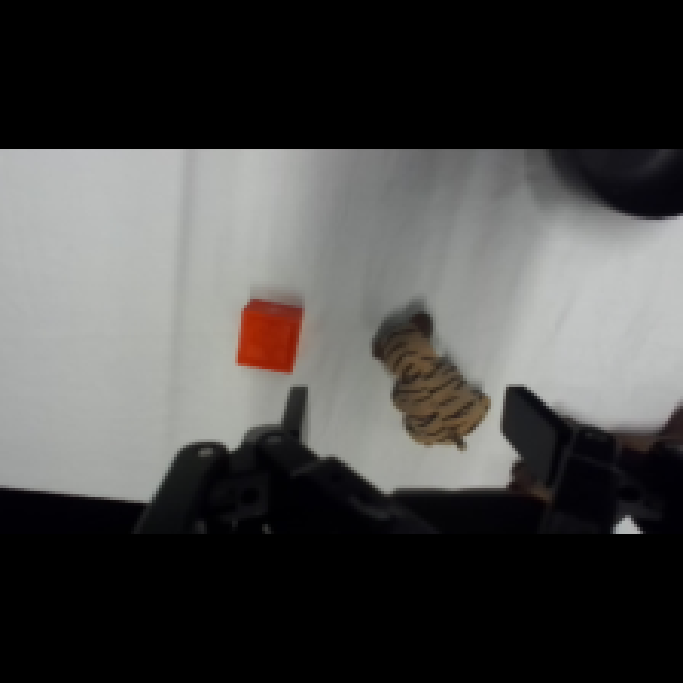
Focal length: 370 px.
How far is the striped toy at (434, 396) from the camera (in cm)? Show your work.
Physical size ≈ 14.5 cm
Endpoints: (381, 321), (464, 438)
Size in pixels = sqrt((464 - 381)^2 + (438 - 321)^2) = 143 px
Depth = focal length * physical size / size in pixels = 370 * 14.5 / 143 = 37.5 cm
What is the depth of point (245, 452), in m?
0.105
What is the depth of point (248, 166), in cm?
35.2
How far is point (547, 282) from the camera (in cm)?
38.8
